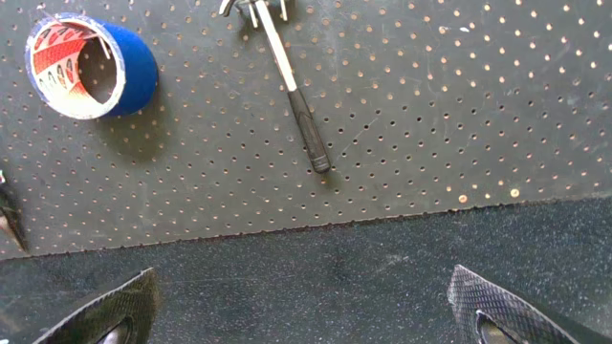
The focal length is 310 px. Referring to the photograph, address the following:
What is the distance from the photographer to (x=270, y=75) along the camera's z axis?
0.305m

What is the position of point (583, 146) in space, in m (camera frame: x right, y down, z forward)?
(0.268, -0.027, 0.298)

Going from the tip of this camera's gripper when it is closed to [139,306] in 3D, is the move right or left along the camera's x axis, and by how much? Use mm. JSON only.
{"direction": "left", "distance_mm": 46}

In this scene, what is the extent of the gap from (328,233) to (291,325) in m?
0.111

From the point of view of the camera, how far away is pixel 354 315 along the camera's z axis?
0.253m

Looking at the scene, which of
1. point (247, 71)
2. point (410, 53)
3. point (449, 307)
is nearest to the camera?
point (449, 307)

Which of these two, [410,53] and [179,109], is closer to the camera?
[410,53]

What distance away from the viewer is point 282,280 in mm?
298

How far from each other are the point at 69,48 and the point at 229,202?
0.699 feet

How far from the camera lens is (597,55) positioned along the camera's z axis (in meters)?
0.272

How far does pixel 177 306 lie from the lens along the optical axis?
0.293m

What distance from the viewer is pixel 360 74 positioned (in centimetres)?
29.6

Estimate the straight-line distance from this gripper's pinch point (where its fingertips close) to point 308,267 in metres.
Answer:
0.216

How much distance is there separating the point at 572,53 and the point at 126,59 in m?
0.389

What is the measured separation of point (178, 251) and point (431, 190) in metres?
0.292

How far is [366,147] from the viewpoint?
319 mm

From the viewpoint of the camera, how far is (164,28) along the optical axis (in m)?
0.301

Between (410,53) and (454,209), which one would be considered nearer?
(410,53)

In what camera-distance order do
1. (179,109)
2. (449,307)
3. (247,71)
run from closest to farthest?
(449,307) < (247,71) < (179,109)

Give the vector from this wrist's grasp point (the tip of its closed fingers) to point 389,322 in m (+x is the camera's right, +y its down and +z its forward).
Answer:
(0.066, 0.084, 0.143)

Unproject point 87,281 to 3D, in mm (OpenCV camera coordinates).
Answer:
(-242, 119, 347)

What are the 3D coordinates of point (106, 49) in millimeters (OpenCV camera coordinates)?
(-196, -125, 309)

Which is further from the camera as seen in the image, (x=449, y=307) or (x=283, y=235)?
(x=283, y=235)

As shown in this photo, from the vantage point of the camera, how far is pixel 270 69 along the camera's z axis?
0.303m

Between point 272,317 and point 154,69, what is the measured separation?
10.31 inches

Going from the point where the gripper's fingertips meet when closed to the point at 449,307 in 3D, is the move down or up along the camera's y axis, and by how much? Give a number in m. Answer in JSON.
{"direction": "down", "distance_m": 0.073}

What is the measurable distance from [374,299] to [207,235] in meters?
0.209
